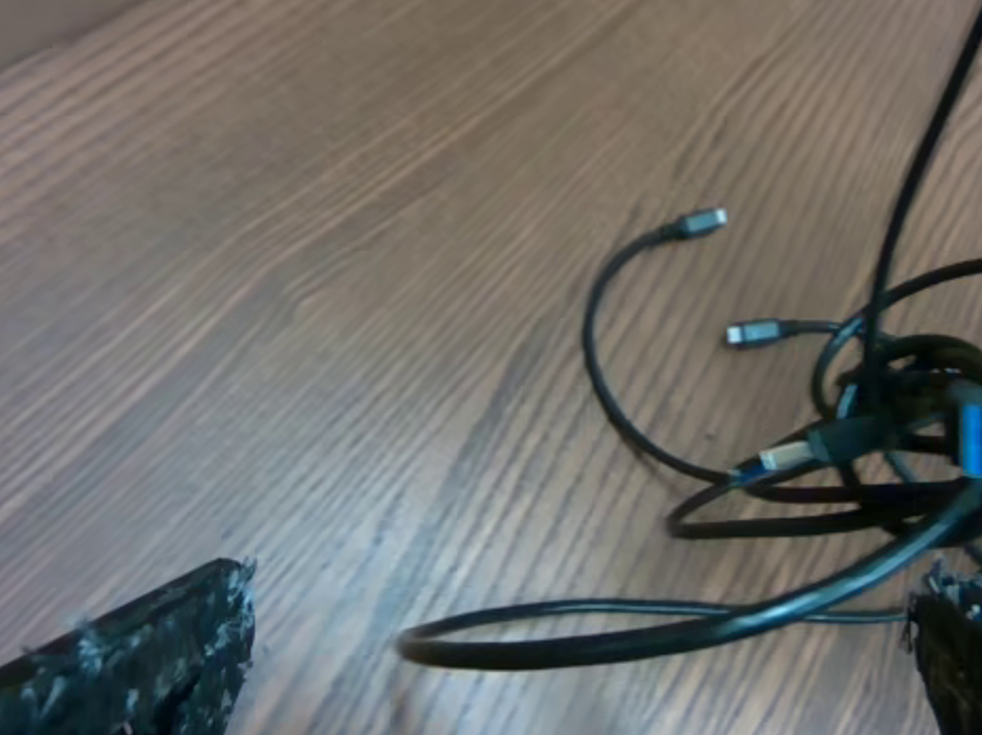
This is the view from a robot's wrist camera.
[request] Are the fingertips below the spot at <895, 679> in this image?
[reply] No.
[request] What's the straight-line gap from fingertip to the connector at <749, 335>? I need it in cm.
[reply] The gap is 24.6 cm.
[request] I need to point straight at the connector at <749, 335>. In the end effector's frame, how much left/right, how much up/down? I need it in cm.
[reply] It's 7.4 cm to the right and 6.0 cm down in the gripper's frame.
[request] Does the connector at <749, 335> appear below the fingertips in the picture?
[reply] No.
